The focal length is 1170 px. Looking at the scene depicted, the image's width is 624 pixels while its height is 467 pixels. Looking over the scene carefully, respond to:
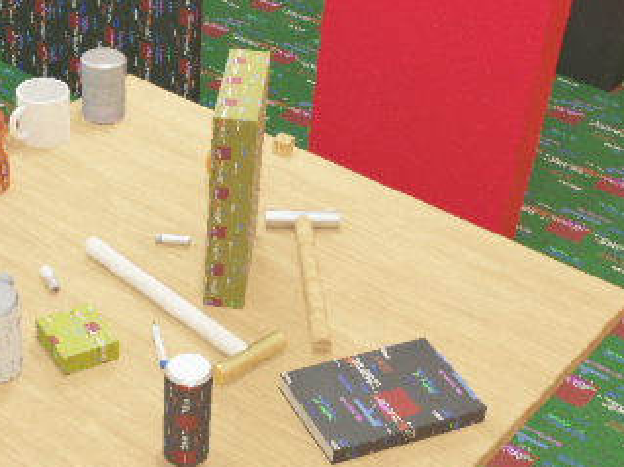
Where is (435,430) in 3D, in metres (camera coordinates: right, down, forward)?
(0.146, 0.235, 1.397)

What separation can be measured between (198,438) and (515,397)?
0.421 meters

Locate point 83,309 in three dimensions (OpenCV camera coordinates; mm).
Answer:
(-295, 98, 1486)

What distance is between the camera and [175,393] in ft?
4.101

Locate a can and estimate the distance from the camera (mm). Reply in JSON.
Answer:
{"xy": [102, 86], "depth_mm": 1907}

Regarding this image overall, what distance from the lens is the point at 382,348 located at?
1.492 m

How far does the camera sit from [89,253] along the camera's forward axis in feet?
5.338

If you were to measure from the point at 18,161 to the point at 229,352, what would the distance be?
0.578m

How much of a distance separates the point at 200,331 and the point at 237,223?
0.483 feet

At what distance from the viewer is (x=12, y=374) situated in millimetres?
1401

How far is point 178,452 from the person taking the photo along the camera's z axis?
51.01 inches

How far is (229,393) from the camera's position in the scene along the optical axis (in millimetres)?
1427

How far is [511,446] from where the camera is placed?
102.46 inches

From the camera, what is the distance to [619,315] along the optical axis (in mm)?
1655

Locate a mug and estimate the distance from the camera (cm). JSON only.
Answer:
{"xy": [42, 114], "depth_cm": 183.9}
